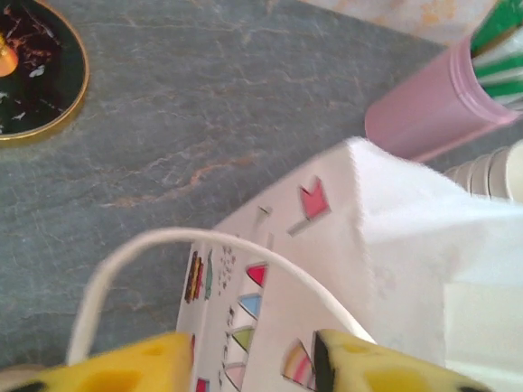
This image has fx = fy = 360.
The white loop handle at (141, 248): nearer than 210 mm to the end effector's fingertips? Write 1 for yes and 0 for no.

0

